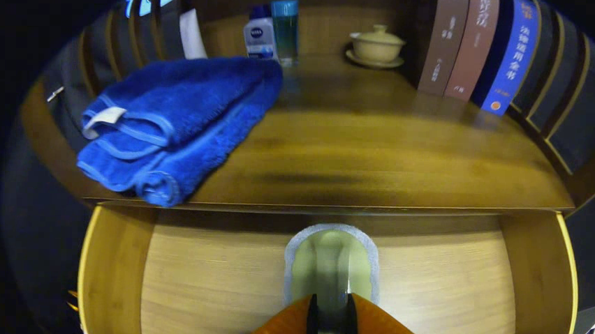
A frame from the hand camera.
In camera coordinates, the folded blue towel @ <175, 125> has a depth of 0.138 metres.
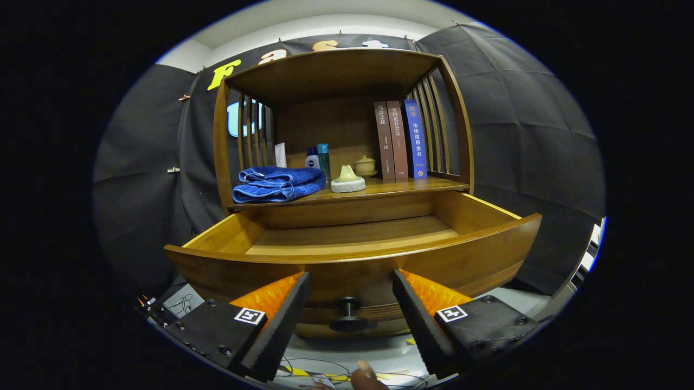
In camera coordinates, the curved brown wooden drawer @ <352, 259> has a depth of 0.134 metres.
